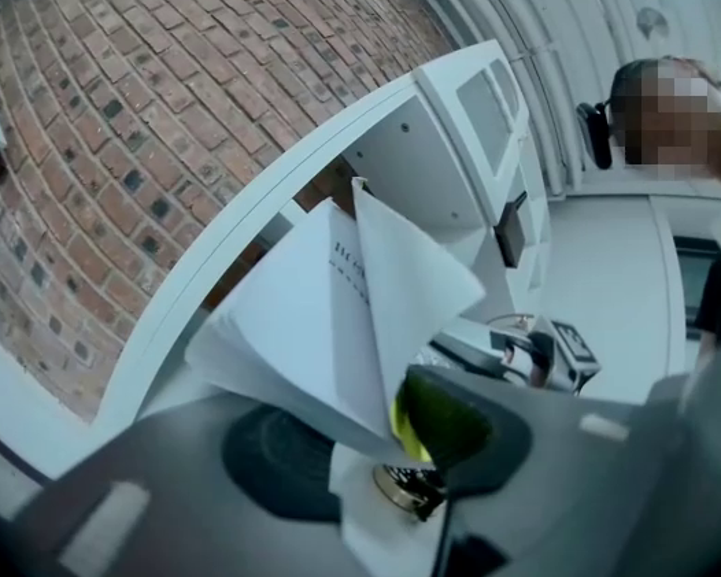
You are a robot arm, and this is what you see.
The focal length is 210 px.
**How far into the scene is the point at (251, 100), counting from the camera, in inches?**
Somewhere near 12.9in.

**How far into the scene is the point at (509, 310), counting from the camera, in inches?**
Somewhere near 21.9in.

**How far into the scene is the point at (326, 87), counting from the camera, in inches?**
Somewhere near 15.9in.

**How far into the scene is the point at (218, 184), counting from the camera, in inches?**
Somewhere near 13.6in.

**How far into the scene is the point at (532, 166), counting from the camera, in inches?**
Somewhere near 24.2in.

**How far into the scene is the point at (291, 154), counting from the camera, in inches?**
Somewhere near 5.7in.

